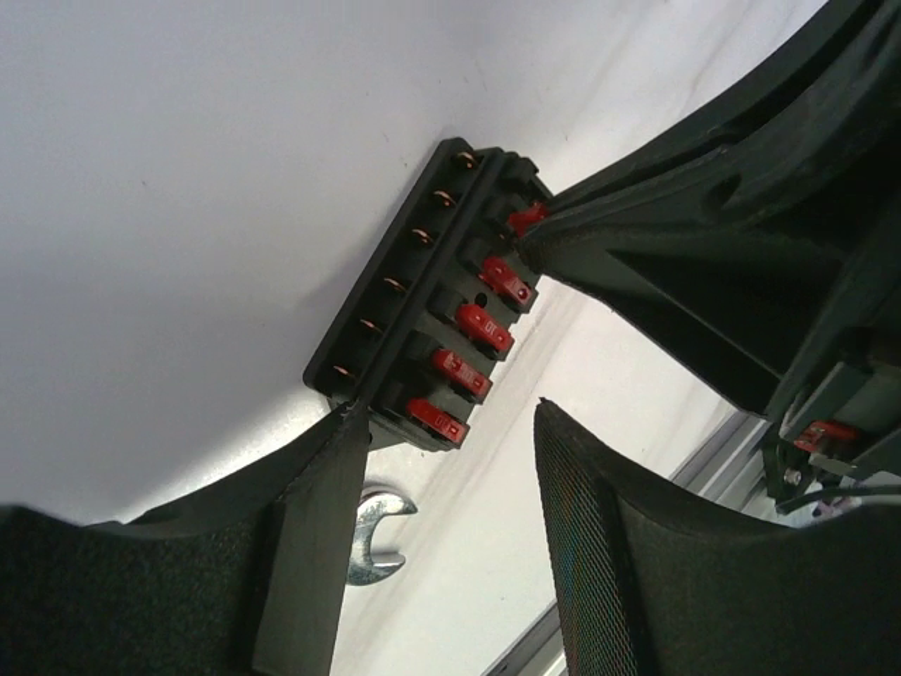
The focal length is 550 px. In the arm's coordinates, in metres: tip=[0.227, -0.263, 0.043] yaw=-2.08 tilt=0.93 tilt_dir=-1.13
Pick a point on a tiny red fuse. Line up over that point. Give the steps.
Tiny red fuse: pixel (473, 320)
Spot straight below the gripper: (427, 406)
Gap right in the image ≈ 0.011 m
Gap up in the image ≈ 0.023 m
Image right, in the arm's axes = (cos(yaw), sin(yaw)) = (cos(-2.08), sin(-2.08)) = (-0.487, -0.873)
Image up, in the arm's axes = (-sin(yaw), cos(yaw)) = (0.873, -0.487)
Move = gap right · image right + gap up · image up = 0.011 · (-0.487, -0.873) + 0.023 · (0.873, -0.487) = (0.015, -0.021) m
New position = tip + move = (0.227, -0.263) + (0.015, -0.021) = (0.242, -0.284) m
Distance to move = √(0.015² + (-0.021)²) = 0.026 m
Lined up already (within 0.02 m)? 0.026 ≥ 0.02, so no
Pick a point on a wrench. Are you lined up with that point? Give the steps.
Wrench: pixel (380, 503)
Spot straight below the gripper: (427, 406)
Gap right in the image ≈ 0.001 m
Gap up in the image ≈ -0.041 m
Image right, in the arm's axes = (cos(yaw), sin(yaw)) = (cos(-2.08), sin(-2.08)) = (-0.487, -0.873)
Image up, in the arm's axes = (-sin(yaw), cos(yaw)) = (0.873, -0.487)
Move = gap right · image right + gap up · image up = 0.001 · (-0.487, -0.873) + (-0.041) · (0.873, -0.487) = (-0.036, 0.019) m
New position = tip + move = (0.227, -0.263) + (-0.036, 0.019) = (0.191, -0.244) m
Distance to move = √((-0.036)² + 0.019²) = 0.041 m
Lined up (within 0.02 m)? 0.041 ≥ 0.02, so no
